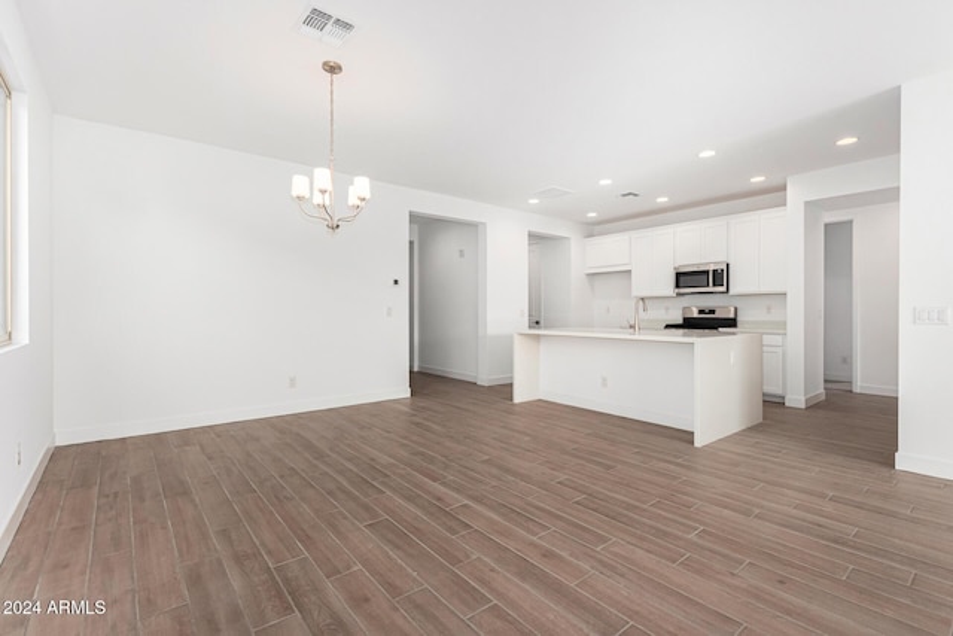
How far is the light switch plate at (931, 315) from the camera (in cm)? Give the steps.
Edge pixels: (912, 315), (950, 315)
Real size ≈ 25.3 cm
Size in pixels = 950 - 912 = 38 px
Focal length ≈ 440 px
Distance from the camera = focal length × real size / size in pixels = 440 × 25.3 / 38 = 292.9 cm
